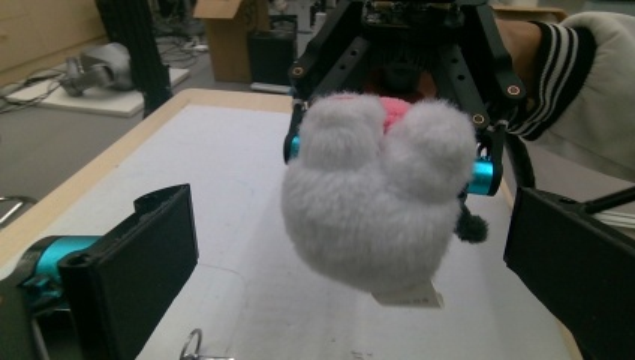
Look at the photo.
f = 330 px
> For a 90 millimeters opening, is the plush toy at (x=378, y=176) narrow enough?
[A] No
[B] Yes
[B]
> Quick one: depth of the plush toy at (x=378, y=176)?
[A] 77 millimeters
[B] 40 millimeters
[A]
